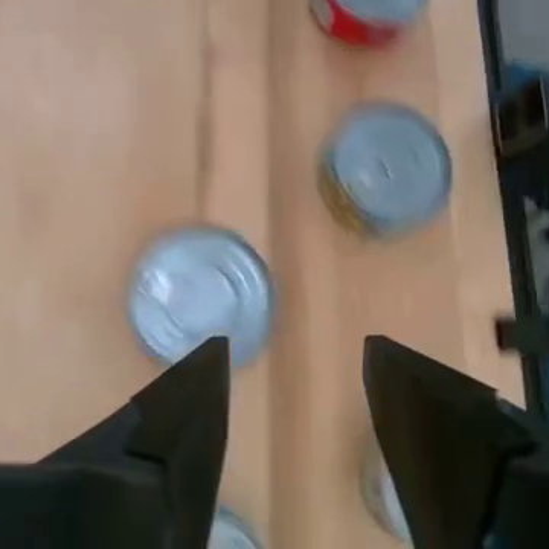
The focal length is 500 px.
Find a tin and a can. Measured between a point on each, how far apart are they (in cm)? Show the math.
Tin: pixel (360, 22), depth ≈ 35.3 cm
Can: pixel (385, 162), depth ≈ 32.5 cm
Offset in the image plane ≈ 10.8 cm
Depth offset = 35.3 - 32.5 = 2.8 cm
Distance = sqrt(offset in the image plane^2 + depth offset^2) = sqrt(10.8^2 + 2.8^2) = 11.2 cm
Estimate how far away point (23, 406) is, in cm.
27.8
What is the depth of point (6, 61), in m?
0.319
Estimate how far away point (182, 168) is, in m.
0.328
